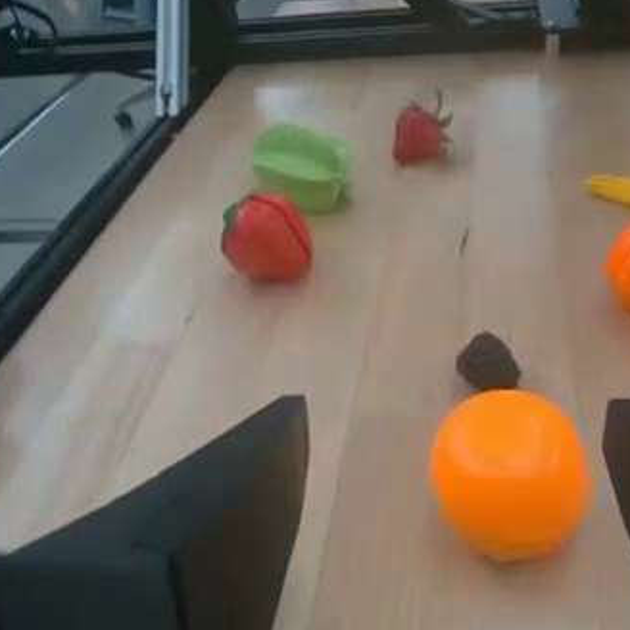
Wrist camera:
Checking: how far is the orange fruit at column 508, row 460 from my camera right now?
0.190 m.
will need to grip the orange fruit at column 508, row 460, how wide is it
0.048 m.
